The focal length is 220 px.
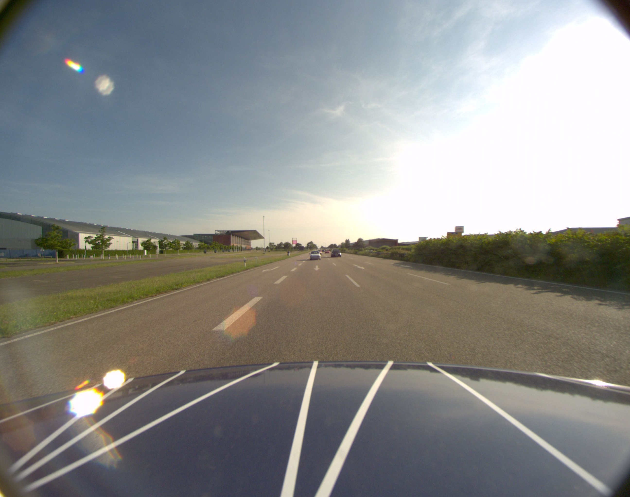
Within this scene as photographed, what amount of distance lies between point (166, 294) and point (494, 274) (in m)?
15.7

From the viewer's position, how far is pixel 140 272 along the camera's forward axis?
88.4ft

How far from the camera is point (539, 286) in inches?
327

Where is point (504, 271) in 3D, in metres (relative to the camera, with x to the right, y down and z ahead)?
(8.99, 0.99, 10.54)

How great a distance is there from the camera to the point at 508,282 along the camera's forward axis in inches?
379

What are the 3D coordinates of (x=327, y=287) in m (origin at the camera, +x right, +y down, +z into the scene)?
(0.50, 1.58, 9.48)

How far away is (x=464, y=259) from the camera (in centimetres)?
1448

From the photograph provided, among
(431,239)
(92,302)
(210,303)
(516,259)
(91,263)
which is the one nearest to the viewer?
(210,303)

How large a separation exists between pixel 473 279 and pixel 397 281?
3.61m

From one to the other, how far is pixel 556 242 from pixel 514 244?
234 centimetres

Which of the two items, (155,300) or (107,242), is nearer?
(155,300)

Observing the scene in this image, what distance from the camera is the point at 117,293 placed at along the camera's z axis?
374 inches

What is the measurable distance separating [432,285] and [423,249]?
12.3 m

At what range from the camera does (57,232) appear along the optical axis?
118ft

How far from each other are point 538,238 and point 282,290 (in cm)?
1237

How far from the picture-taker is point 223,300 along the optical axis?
7.72 m

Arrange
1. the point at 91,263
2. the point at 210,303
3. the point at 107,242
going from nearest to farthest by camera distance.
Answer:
the point at 210,303 → the point at 91,263 → the point at 107,242

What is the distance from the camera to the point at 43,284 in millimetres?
18079

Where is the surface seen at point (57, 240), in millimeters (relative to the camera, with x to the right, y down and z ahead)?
(-42117, -1702, 36091)

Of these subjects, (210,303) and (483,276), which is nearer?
(210,303)

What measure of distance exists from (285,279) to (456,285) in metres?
8.16

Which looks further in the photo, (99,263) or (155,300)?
(99,263)

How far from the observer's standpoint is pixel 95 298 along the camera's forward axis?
27.9 ft
